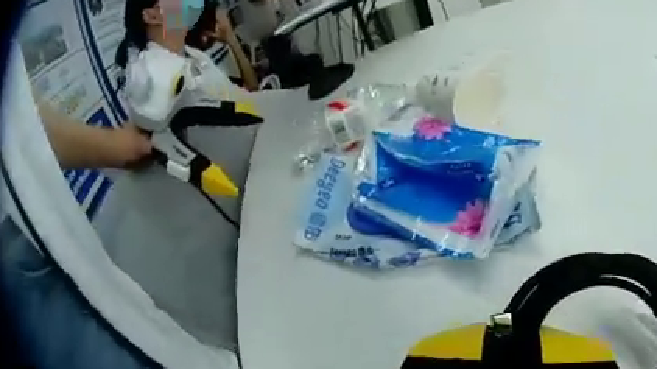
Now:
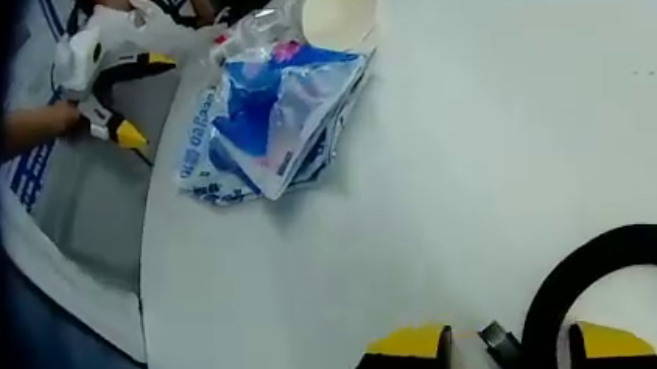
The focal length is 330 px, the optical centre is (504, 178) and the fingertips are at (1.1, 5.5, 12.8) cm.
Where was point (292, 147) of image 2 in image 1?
[500, 215]
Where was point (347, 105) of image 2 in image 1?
[530, 181]
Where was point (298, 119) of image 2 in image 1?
[502, 190]
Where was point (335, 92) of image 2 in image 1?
[525, 171]
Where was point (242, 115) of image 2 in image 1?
[395, 184]
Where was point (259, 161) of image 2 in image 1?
[447, 226]
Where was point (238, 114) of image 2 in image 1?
[388, 183]
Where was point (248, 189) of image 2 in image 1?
[432, 252]
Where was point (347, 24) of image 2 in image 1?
[482, 109]
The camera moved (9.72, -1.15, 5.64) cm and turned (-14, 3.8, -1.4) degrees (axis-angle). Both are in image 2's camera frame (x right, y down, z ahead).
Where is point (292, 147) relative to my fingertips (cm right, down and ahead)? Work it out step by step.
Same point in image 1: (500, 215)
Lens distortion: too large to triangulate
Depth: about 15.1 cm
Right of the camera: about -11.4 cm
Down from the camera: about -1.7 cm
From the fingertips = (right, down, depth) - fingertips = (-11.4, -1.7, 15.1) - (1.1, 5.5, 12.8) = (-12.5, -7.2, 2.3) cm
If I closed now, would that point be between the fingertips? no
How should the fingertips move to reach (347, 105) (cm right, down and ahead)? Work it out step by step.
Same point in image 1: (530, 181)
Lens distortion: too large to triangulate
Depth: about 18.5 cm
Right of the camera: about -9.7 cm
Down from the camera: about -4.6 cm
From the fingertips = (right, down, depth) - fingertips = (-9.7, -4.6, 18.5) - (1.1, 5.5, 12.8) = (-10.8, -10.1, 5.7) cm
If I closed now, would that point be between the fingertips? no
